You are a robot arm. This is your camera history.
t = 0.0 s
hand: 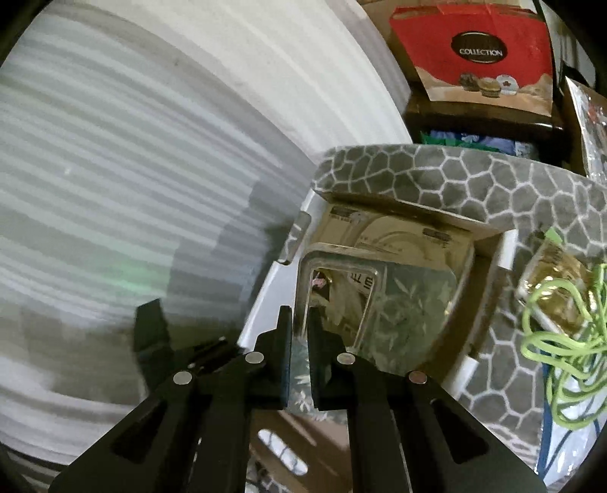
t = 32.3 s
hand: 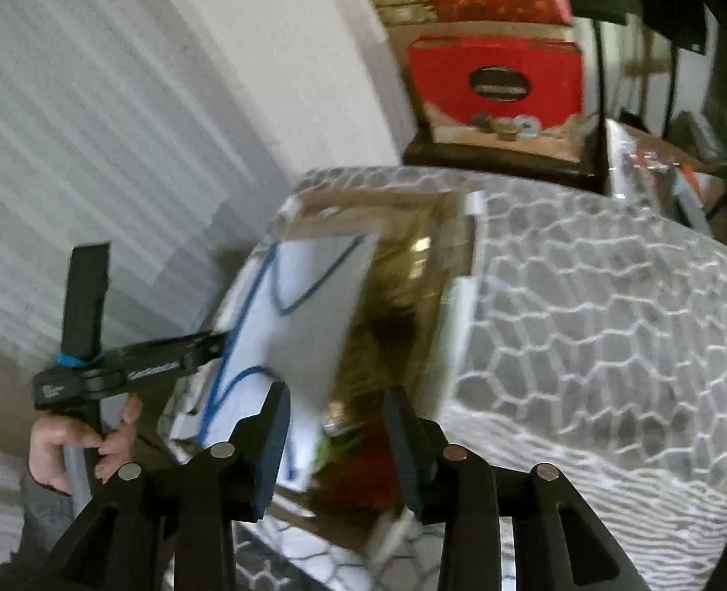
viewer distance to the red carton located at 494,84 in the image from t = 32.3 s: 0.444 m
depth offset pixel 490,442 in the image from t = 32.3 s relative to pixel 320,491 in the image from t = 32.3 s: 0.032 m
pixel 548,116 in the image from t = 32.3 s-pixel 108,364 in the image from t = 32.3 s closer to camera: pixel 108,364 in the image from t = 32.3 s
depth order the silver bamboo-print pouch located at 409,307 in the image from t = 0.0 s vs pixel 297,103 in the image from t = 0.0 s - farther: pixel 297,103 in the image from t = 0.0 s
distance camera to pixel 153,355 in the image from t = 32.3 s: 0.159 m
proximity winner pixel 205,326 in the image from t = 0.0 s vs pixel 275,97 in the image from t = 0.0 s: pixel 275,97 in the image from t = 0.0 s
